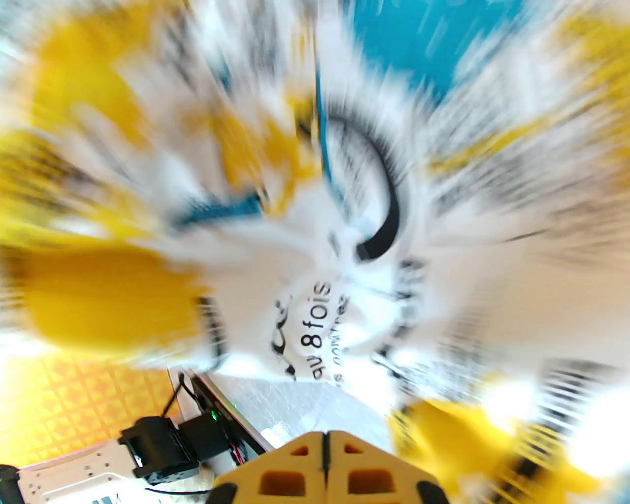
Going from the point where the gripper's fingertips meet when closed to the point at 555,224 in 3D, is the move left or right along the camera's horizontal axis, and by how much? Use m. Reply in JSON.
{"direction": "right", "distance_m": 0.078}

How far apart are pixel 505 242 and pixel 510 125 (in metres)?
0.042

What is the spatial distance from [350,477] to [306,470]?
0.034 ft

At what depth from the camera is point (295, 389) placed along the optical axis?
233 mm

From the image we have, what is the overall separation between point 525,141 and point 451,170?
3.3 cm

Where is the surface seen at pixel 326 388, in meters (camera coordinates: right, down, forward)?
(0.008, 0.077, 0.204)

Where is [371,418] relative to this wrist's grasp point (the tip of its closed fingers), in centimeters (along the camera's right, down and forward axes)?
(3.2, 3.9, 8.9)

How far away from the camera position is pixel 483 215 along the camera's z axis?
0.107 m

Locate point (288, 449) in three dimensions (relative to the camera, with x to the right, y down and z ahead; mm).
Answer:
(-7, 46, 75)

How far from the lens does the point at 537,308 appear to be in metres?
0.094

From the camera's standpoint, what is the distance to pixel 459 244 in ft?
0.384

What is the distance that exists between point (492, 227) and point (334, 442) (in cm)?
8.8

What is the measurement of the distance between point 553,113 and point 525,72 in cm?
1.7

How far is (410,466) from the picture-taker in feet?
0.216

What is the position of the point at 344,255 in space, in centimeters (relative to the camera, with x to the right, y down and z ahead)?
(1.5, -0.6, 16.1)

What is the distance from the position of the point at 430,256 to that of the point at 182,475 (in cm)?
39.2

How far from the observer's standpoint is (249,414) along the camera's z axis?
0.314 meters

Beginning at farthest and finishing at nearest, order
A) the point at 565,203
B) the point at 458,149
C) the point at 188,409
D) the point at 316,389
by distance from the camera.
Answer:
the point at 188,409, the point at 316,389, the point at 458,149, the point at 565,203

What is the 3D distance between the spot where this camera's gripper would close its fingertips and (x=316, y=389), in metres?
0.127

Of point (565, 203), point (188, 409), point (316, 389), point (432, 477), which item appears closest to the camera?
point (432, 477)

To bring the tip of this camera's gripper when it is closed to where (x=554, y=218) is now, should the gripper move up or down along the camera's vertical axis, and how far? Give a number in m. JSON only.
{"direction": "up", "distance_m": 0.065}

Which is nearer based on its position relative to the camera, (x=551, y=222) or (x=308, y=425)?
(x=551, y=222)

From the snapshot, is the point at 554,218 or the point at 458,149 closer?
the point at 554,218

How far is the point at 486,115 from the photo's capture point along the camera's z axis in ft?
0.313

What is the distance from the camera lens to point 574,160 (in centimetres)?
7.4

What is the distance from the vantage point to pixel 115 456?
29.4 cm

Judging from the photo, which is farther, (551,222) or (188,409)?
(188,409)
